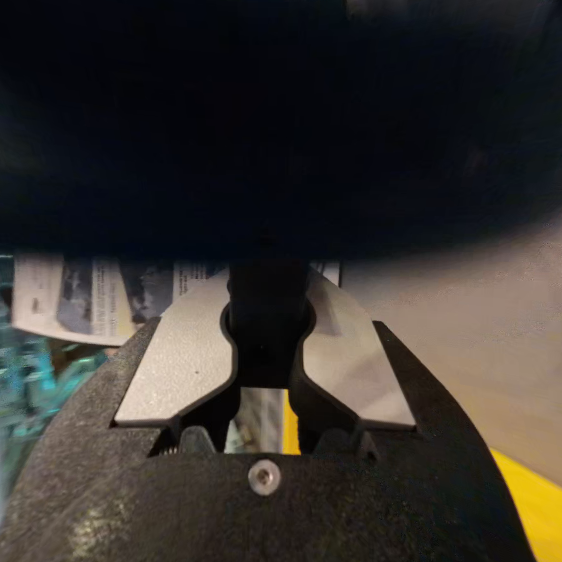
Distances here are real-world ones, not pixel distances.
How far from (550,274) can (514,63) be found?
0.728 feet

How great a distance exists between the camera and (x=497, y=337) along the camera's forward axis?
0.734ft

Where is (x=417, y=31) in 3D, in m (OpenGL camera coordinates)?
(0.018, 0.034, -0.038)

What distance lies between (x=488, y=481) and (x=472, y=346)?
22.5 cm

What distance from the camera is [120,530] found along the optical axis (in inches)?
1.59

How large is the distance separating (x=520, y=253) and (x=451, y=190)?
0.199m

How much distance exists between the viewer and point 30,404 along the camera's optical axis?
10.550 feet

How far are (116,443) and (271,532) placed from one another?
37 millimetres

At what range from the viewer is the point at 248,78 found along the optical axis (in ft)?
0.121

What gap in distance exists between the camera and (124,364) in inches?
2.85

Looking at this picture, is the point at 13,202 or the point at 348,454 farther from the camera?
the point at 348,454

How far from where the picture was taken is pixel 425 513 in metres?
0.045

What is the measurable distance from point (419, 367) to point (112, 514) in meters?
0.077

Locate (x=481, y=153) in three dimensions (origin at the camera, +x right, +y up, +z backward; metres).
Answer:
(0.036, 0.023, -0.052)

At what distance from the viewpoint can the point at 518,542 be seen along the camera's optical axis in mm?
47

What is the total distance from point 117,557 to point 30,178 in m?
0.056

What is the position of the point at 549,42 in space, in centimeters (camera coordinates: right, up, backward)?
(4.0, 3.6, -4.4)

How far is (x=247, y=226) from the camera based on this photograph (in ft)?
0.151

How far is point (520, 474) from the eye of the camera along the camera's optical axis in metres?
0.195

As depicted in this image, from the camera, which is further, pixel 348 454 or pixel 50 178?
pixel 348 454
